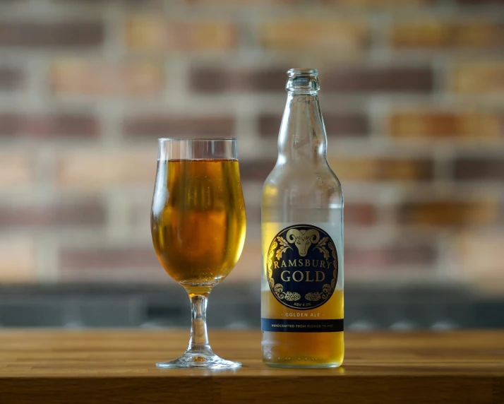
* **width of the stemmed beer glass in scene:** 0.09 m
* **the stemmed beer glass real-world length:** 0.22 m
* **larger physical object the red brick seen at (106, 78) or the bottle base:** the red brick
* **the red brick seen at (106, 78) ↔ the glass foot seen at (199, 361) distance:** 0.95 m
